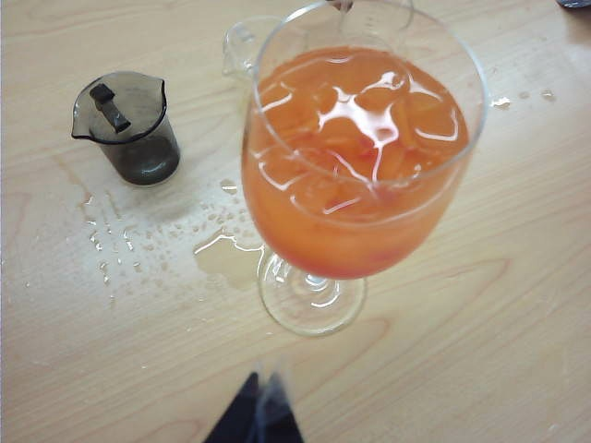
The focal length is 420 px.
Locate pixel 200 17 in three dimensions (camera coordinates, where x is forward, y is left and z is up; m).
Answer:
(0.394, 0.096, 0.191)

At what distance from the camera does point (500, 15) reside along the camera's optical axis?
1.363 ft

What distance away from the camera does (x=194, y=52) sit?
376 millimetres

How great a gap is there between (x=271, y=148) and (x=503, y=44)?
370 mm

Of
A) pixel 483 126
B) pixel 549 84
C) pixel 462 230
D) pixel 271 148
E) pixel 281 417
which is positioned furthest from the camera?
pixel 549 84

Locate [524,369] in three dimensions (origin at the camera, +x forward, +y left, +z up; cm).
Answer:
(27.9, -14.6, -9.8)

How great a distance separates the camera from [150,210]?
0.31m

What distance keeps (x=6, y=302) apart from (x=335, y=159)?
266 millimetres

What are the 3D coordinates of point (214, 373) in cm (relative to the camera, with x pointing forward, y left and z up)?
(26.8, 5.7, -9.6)

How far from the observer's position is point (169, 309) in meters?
0.28

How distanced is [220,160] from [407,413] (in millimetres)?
225

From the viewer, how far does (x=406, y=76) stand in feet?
0.47

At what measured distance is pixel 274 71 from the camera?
0.452ft

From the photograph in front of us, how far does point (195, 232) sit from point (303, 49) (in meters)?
0.19

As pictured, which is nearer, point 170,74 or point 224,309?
point 224,309

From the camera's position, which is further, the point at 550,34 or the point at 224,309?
the point at 550,34

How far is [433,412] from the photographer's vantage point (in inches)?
10.48

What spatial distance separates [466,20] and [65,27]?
37.6 cm

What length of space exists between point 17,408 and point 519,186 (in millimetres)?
383

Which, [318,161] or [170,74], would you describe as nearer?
[318,161]

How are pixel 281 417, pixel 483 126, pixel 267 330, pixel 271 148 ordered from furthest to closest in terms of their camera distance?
pixel 483 126, pixel 267 330, pixel 281 417, pixel 271 148

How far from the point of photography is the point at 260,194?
0.13m

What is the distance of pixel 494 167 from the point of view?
1.124 feet
